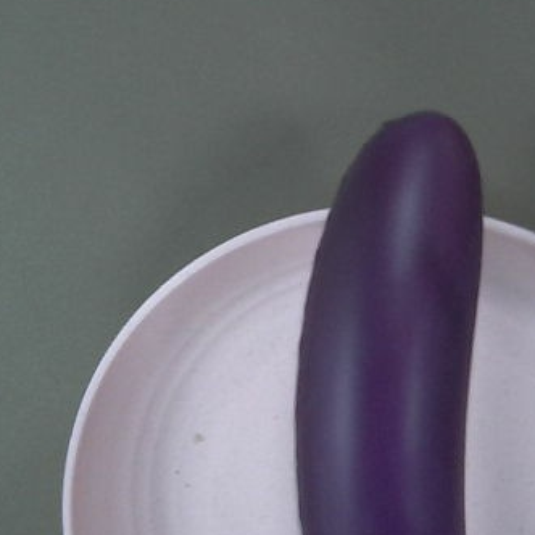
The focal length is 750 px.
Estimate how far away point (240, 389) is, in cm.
24.0
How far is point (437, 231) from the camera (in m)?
0.14
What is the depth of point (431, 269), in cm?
13.7
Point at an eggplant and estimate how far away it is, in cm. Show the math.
Position in the image: (385, 340)
Edges: (297, 390), (466, 394)
Apparent span = √((466 − 297)² + (394 − 390)²) = 169 px
Real span ≈ 3.1 cm
Depth = focal length × real span ÷ apparent span = 750 × 3.1 ÷ 169 = 13.8 cm
